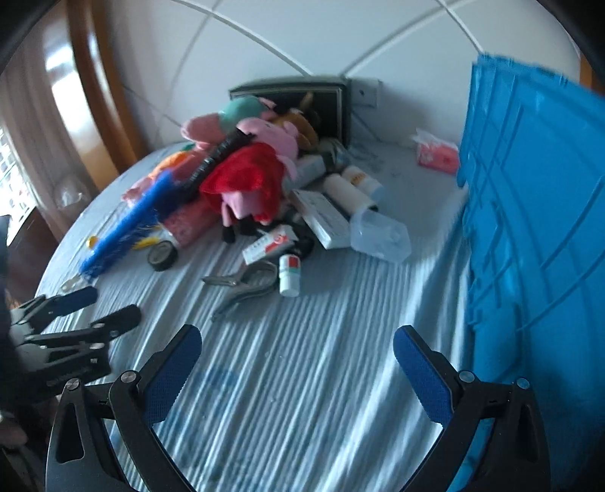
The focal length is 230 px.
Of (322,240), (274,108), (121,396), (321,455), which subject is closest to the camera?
(121,396)

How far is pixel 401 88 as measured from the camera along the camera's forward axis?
0.417 m

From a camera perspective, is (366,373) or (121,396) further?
(366,373)

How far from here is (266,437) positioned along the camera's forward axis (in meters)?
0.189

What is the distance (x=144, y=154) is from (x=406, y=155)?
3.031ft

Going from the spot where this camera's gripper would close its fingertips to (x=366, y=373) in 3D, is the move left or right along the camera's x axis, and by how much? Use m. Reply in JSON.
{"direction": "right", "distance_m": 0.072}

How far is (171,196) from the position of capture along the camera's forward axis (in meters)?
0.328

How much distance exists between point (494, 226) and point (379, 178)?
0.309 metres

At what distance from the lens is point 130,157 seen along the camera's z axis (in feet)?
2.210

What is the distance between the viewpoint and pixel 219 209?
1.109ft

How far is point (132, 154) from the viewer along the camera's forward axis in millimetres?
662

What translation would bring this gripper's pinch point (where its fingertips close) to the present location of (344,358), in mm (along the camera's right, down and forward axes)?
(50, 74, 108)

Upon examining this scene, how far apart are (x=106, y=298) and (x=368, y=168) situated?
583 millimetres

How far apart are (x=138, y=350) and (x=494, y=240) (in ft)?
1.428

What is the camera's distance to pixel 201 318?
0.919 feet

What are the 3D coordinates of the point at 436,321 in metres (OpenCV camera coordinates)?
(0.172, 0.079, 0.246)

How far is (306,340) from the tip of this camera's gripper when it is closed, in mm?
138

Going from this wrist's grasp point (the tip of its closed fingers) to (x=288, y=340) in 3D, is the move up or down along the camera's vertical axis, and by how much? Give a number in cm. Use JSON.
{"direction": "down", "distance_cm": 5.8}

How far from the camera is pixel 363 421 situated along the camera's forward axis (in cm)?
19.1

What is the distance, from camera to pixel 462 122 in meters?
0.415

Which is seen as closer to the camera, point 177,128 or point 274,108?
point 274,108

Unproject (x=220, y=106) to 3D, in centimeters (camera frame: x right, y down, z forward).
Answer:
(-24.1, -46.3, 57.7)

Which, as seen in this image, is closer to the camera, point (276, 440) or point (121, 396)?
point (121, 396)

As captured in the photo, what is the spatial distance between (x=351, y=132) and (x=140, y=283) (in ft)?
1.979

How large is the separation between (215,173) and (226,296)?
170 mm

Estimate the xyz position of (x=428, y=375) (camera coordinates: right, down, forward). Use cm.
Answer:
(5.0, 4.5, 7.2)

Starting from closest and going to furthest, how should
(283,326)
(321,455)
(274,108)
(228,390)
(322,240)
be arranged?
(321,455), (228,390), (283,326), (322,240), (274,108)
